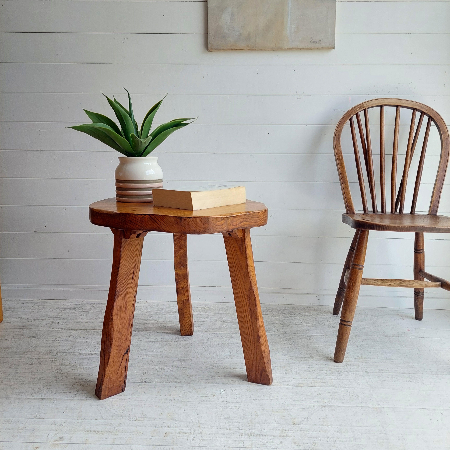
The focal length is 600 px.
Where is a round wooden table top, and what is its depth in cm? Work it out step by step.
Position in the image: (177, 217)
Edges: (89, 216), (266, 218)
Size in the image = sqrt((266 - 89)^2 + (218 - 216)^2) = 177 px
Actual size ≈ 38.2 cm
Depth = focal length * actual size / size in the image = 600 * 38.2 / 177 = 129.5 cm
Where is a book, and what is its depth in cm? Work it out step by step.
Position in the image: (198, 198)
Edges: (153, 199), (245, 196)
Size in the image = sqrt((245 - 153)^2 + (199 - 196)^2) = 92 px
Actual size ≈ 21.0 cm
Depth = focal length * actual size / size in the image = 600 * 21.0 / 92 = 137.0 cm
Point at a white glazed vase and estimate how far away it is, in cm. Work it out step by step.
Position in the image: (137, 179)
Edges: (118, 201), (156, 157)
Size in the image = sqrt((156 - 118)^2 + (201 - 157)^2) = 58 px
Actual size ≈ 14.2 cm
Depth = focal length * actual size / size in the image = 600 * 14.2 / 58 = 146.9 cm
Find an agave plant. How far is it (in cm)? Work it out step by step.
Position in the image: (129, 129)
Edges: (69, 126), (191, 123)
Size in the image = sqrt((191 - 69)^2 + (126 - 123)^2) = 122 px
Actual size ≈ 29.5 cm
Depth = focal length * actual size / size in the image = 600 * 29.5 / 122 = 145.1 cm
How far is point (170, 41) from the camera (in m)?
1.869
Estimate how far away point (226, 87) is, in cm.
189.0
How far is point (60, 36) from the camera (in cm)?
188.2
